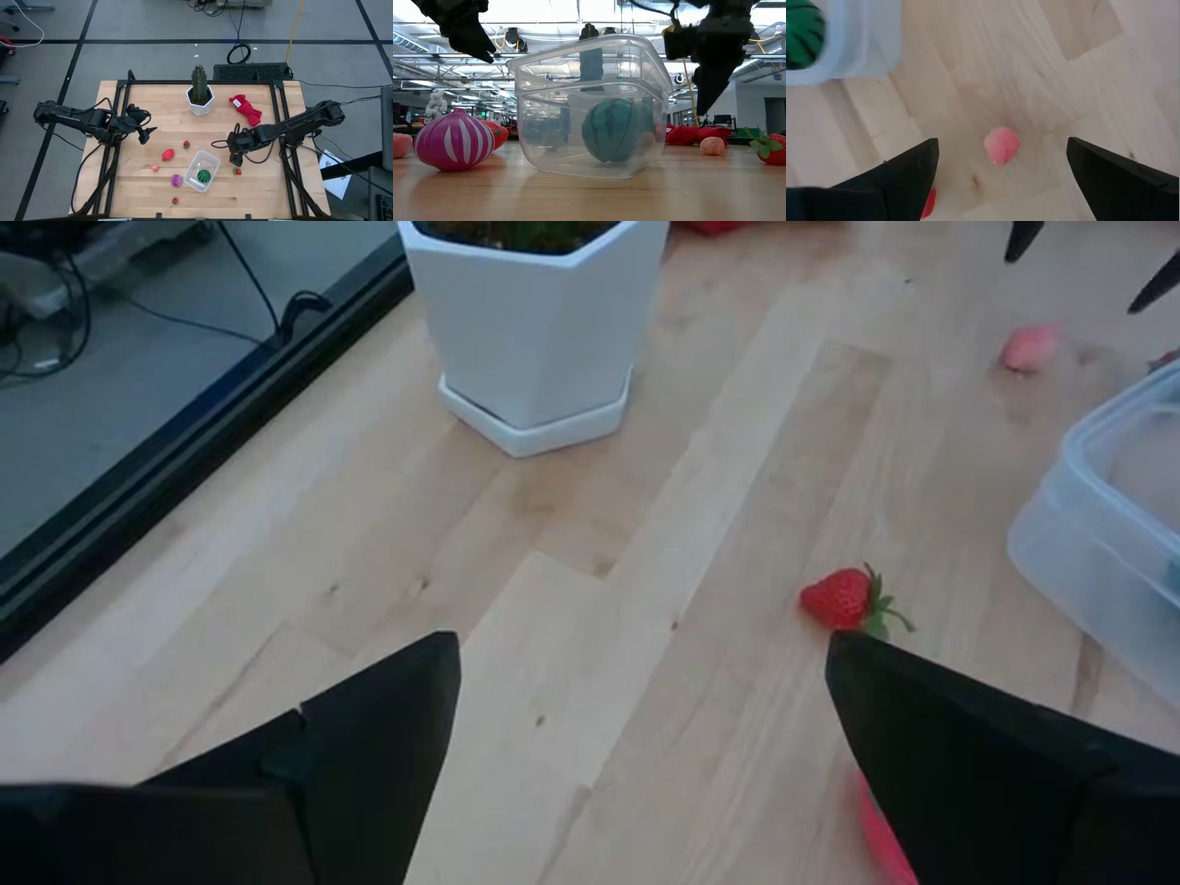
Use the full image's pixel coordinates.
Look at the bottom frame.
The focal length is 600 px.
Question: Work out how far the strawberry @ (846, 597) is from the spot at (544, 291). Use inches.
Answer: Best guess: 8.2 inches.

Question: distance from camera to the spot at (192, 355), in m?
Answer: It's 1.770 metres away.

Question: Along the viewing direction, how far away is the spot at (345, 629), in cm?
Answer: Somewhere near 31.9 centimetres.

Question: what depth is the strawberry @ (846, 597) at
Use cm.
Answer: Approximately 29.9 centimetres.

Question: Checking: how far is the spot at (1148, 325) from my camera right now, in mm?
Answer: Roughly 435 millimetres.

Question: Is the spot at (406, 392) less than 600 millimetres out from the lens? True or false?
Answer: true

